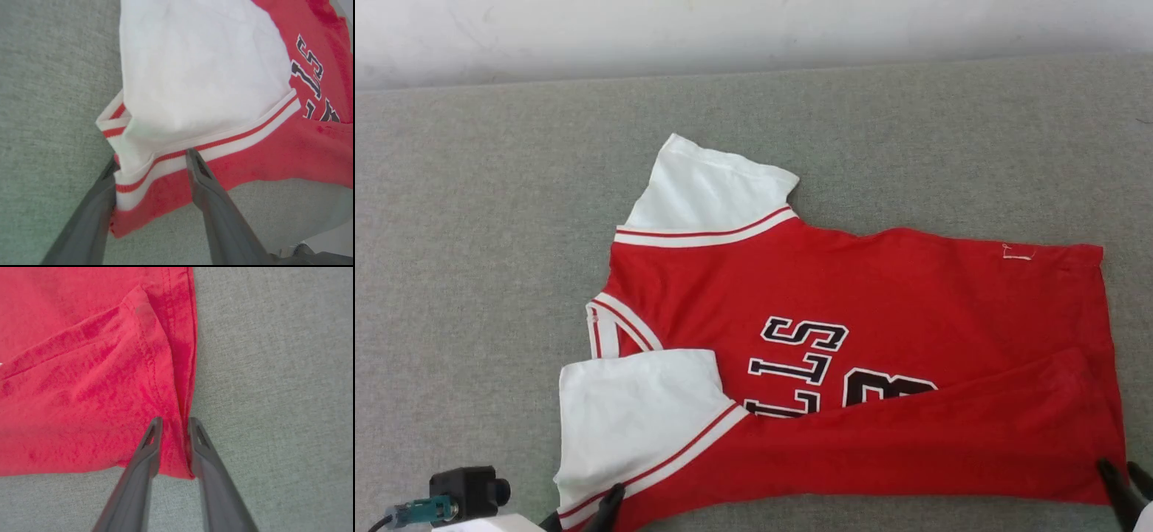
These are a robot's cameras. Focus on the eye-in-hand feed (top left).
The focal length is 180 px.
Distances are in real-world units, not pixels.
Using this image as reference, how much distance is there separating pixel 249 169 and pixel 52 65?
0.471ft

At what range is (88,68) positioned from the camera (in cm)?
8.4

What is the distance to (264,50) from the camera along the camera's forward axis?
0.150 m

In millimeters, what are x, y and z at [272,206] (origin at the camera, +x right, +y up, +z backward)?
(95, -73, -188)

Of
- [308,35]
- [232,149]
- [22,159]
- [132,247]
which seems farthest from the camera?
[308,35]

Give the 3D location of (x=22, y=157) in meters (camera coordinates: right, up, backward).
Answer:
(-0.067, -0.011, -0.073)

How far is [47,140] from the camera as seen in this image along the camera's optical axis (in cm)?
7.8

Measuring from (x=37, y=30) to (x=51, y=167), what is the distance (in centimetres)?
6.1

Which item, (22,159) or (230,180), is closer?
(22,159)

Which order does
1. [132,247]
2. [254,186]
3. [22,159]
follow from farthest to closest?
[254,186] > [132,247] > [22,159]

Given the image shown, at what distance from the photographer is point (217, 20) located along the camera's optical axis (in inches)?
4.84

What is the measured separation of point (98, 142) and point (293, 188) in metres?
0.213

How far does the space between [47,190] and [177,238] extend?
0.089m

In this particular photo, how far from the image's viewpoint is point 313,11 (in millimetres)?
231

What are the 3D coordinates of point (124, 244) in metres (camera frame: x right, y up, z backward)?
(-0.030, -0.065, -0.105)

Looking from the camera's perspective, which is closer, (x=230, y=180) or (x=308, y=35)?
(x=230, y=180)

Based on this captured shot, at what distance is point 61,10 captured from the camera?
0.076 meters

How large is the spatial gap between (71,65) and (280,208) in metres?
0.225

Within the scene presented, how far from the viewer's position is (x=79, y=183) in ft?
0.283

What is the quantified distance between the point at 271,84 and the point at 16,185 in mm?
177

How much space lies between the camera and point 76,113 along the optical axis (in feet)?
0.272

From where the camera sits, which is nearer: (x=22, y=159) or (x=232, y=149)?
(x=22, y=159)

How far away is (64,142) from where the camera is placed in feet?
0.268
